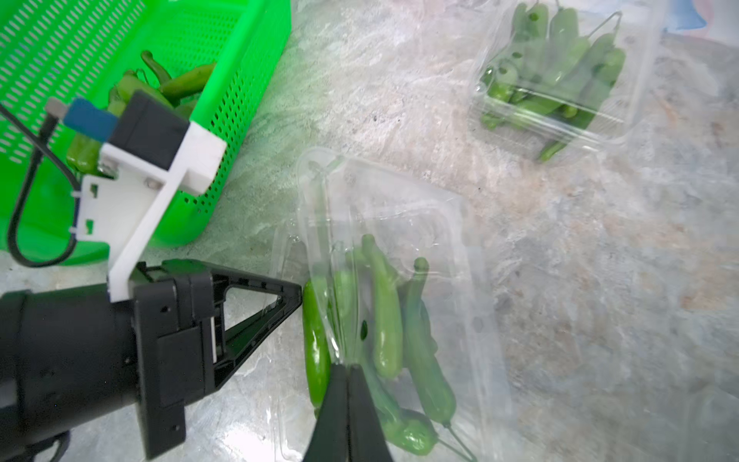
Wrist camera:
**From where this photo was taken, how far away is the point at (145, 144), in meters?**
0.125 meters

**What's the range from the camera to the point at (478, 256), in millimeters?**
241 millimeters

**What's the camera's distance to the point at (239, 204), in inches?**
10.6 inches

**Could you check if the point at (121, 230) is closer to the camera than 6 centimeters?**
nope

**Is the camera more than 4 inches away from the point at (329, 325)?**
yep

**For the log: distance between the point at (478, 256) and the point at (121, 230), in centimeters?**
25.6 centimeters

